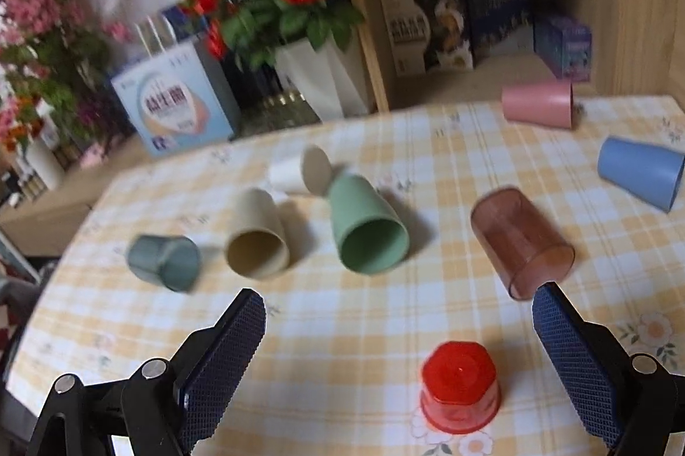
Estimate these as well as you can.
[request] With pixel x increasing to the right, is the image centre's x minus the red cup located at 461,398's x-coordinate positive or negative?
[a] positive [b] negative
[reply] [b] negative
[request] Would turning the camera right swing it away from or toward the red cup located at 461,398?
[a] away from [b] toward
[reply] [b] toward
[request] If a spotlight crossed the photo starting at the right edge, would it light the grey-blue cup located at 646,169 before or after lighting the centre?
[a] after [b] before
[reply] [b] before
[request] If a gradient fades the image to black at its top edge, which of the red cup located at 461,398 or the grey-blue cup located at 646,169 would be dimmed more?
[a] the grey-blue cup [b] the red cup
[reply] [a] the grey-blue cup
